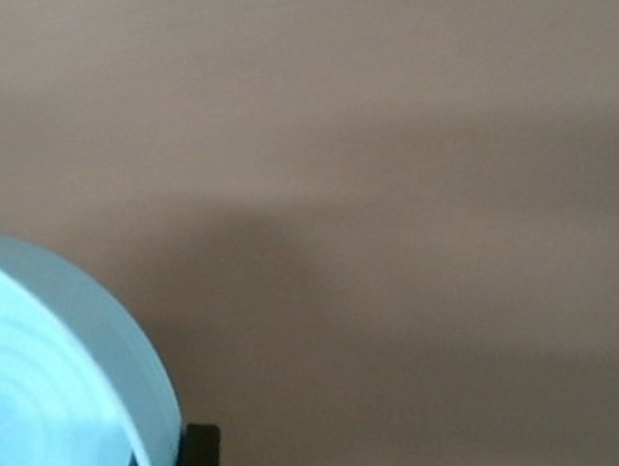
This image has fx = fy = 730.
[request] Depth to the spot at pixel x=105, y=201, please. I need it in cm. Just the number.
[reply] 24.6
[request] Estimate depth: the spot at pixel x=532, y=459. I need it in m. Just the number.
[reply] 0.252
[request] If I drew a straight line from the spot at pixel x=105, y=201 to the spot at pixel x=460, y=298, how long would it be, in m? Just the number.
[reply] 0.124
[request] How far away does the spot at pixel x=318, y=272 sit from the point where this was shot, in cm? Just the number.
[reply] 24.3
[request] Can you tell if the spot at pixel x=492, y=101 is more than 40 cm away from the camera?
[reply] no
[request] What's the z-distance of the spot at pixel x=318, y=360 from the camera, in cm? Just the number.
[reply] 25.1
